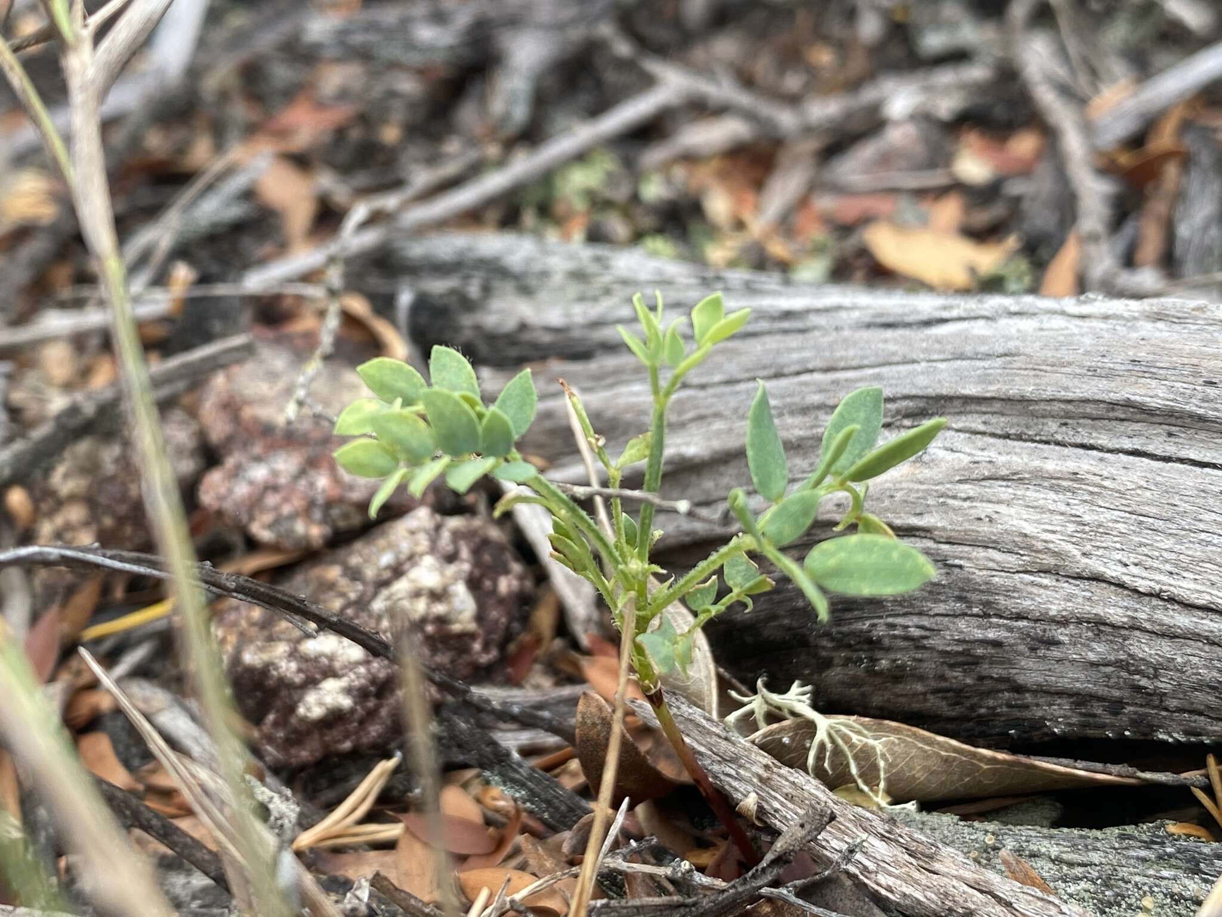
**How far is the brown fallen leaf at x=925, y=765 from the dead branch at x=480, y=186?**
18.8 cm

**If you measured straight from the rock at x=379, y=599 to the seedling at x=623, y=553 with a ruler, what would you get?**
6.2 cm

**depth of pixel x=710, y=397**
23.5 cm

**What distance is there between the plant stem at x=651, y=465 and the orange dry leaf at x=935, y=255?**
17.1 cm

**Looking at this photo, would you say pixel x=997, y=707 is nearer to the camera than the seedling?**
no

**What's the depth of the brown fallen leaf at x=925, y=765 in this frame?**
19.4 cm

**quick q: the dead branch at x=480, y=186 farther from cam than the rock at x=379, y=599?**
yes

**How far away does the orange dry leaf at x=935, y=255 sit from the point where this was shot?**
32.1 cm

